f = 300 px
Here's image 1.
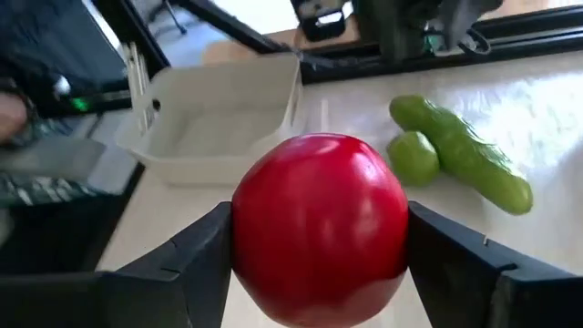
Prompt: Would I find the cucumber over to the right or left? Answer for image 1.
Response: right

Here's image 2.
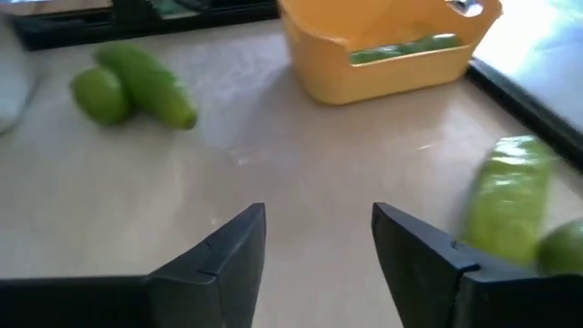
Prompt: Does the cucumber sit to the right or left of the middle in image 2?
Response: left

